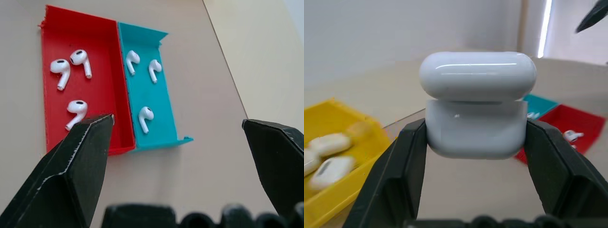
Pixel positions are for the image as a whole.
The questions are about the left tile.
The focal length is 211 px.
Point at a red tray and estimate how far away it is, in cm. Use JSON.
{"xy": [105, 97], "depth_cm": 24.0}
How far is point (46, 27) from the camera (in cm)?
22.2
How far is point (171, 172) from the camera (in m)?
0.252
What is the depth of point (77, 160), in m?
0.063
